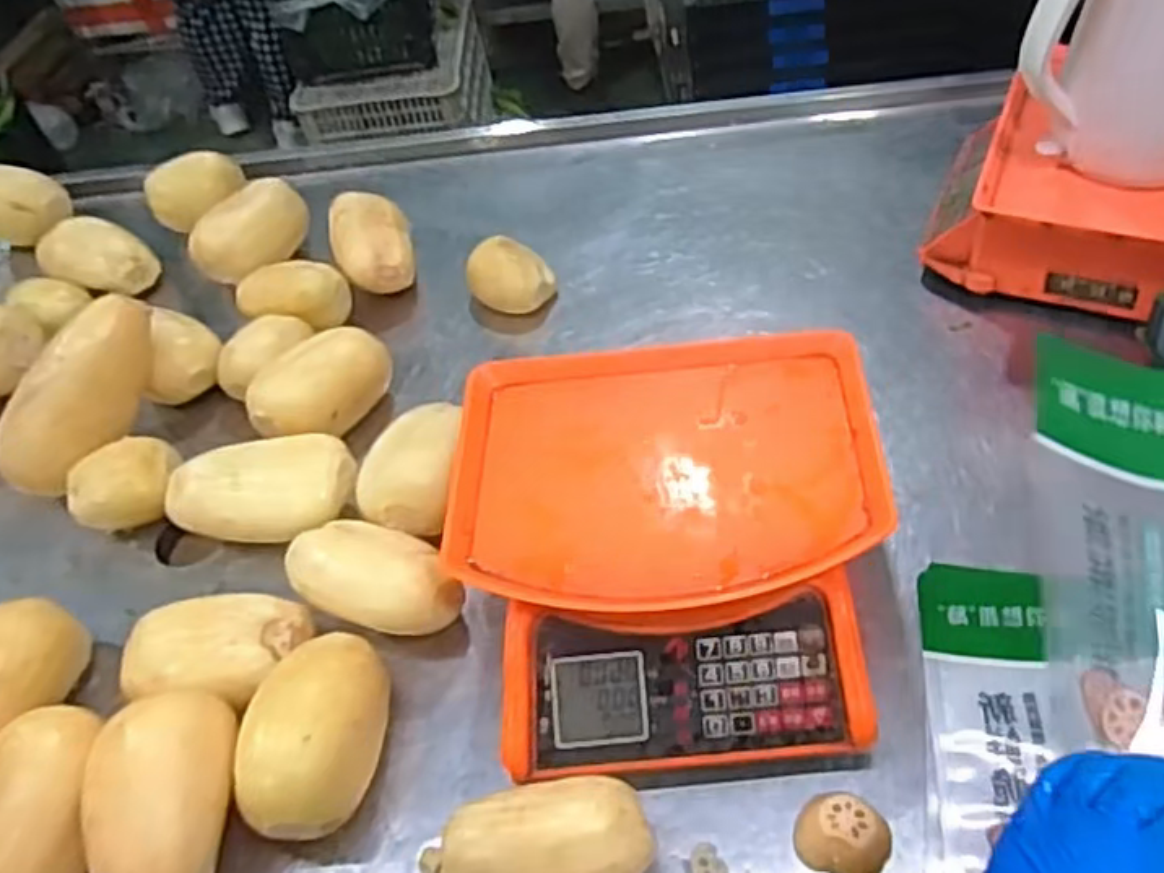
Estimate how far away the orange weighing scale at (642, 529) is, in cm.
67.1
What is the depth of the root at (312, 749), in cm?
61.7
